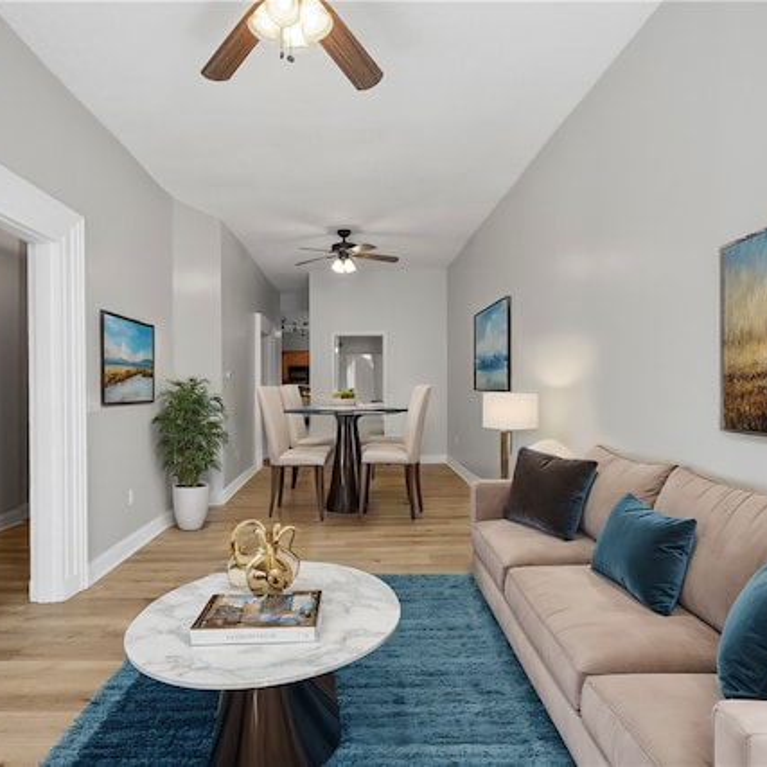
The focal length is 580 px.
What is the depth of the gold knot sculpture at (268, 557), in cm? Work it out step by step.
Edges: (258, 520), (258, 595)
Real span ≈ 25.4 cm
Apparent span = 595 − 520 = 75 px
Distance from the camera = focal length × real span ÷ apparent span = 580 × 25.4 ÷ 75 = 196.4 cm
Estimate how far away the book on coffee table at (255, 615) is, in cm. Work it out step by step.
Edges: (190, 626), (318, 622)
Real span ≈ 37.5 cm
Apparent span = √((318 − 190)² + (626 − 622)²) = 128 px
Distance from the camera = focal length × real span ÷ apparent span = 580 × 37.5 ÷ 128 = 169.9 cm
